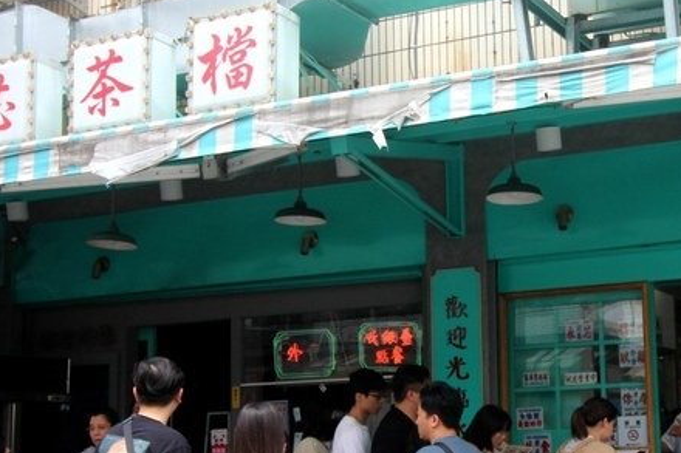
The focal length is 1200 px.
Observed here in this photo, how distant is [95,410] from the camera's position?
1110 centimetres

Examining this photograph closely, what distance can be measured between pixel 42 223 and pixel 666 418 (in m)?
5.93

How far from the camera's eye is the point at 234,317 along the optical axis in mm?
10440

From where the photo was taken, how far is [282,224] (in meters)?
9.97

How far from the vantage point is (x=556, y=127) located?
827cm

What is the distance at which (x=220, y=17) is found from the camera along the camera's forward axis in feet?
27.4

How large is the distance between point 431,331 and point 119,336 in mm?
3310

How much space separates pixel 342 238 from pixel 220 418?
2.15 meters

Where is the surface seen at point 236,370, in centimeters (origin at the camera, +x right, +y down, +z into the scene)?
(-88, 123, 1037)

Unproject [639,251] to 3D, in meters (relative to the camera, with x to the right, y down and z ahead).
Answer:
(2.15, 0.17, 8.51)

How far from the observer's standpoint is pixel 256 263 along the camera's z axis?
10.2 meters

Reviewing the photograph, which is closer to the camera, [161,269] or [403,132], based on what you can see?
[403,132]

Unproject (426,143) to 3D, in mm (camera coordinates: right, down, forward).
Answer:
(640, -617, 8957)

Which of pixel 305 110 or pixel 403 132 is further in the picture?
pixel 403 132

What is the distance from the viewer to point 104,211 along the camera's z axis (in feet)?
36.2

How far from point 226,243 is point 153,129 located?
115 inches

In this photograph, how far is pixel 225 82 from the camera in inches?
324

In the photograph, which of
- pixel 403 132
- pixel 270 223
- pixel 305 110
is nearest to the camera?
pixel 305 110

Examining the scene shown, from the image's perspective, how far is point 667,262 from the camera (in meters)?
8.40

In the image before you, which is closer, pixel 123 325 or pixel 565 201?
pixel 565 201

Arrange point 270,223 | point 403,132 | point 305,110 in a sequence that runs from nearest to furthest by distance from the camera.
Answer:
point 305,110, point 403,132, point 270,223

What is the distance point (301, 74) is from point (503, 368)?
2844 millimetres

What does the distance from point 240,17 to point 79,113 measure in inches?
59.5
